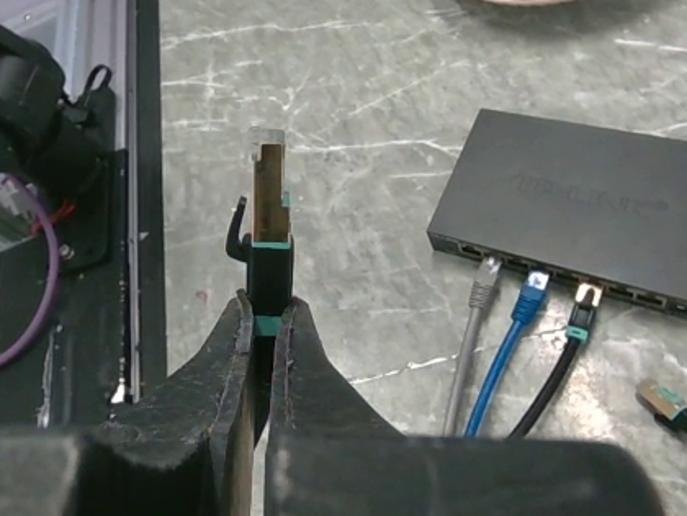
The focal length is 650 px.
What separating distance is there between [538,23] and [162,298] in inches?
13.89

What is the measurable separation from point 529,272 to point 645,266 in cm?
6.3

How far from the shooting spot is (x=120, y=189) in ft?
1.784

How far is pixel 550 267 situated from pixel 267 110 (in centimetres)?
27.2

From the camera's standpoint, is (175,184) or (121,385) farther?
(175,184)

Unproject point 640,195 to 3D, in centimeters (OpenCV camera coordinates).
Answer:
(17.0, -3.6, 38.2)

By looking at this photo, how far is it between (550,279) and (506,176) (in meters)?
0.070

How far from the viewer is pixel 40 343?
49.1 cm

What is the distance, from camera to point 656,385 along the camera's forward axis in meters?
0.356

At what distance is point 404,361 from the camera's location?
40.4cm

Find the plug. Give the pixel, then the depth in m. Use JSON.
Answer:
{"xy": [267, 213], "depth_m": 0.130}

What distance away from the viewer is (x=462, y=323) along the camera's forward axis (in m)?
0.405

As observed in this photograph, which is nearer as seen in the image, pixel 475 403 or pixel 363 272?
pixel 475 403

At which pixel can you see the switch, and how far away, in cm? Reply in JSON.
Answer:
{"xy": [591, 207], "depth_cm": 38.8}

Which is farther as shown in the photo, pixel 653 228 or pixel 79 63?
pixel 79 63

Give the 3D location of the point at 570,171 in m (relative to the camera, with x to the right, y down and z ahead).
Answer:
(0.137, -0.053, 0.402)

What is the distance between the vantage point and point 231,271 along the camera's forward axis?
47.3 cm

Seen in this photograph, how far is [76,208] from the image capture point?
0.539 m

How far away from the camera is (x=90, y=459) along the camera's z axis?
3.4 cm
